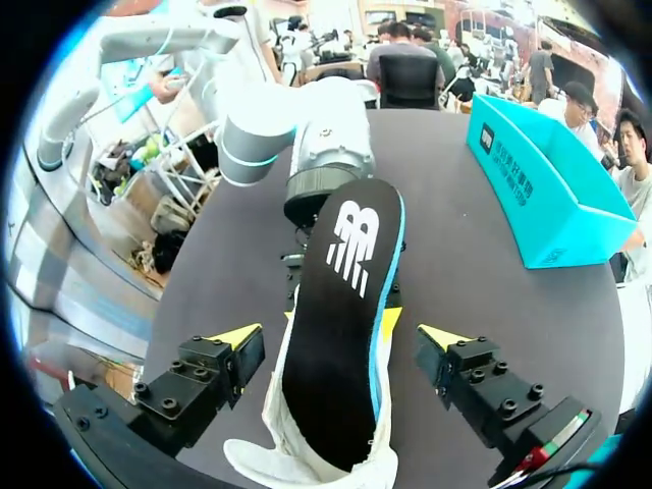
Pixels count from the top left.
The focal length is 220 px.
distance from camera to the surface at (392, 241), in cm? Somewhere near 11.5 centimeters.
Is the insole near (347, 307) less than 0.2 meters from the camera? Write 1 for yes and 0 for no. 1
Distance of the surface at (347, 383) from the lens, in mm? Somewhere near 109 millimeters.
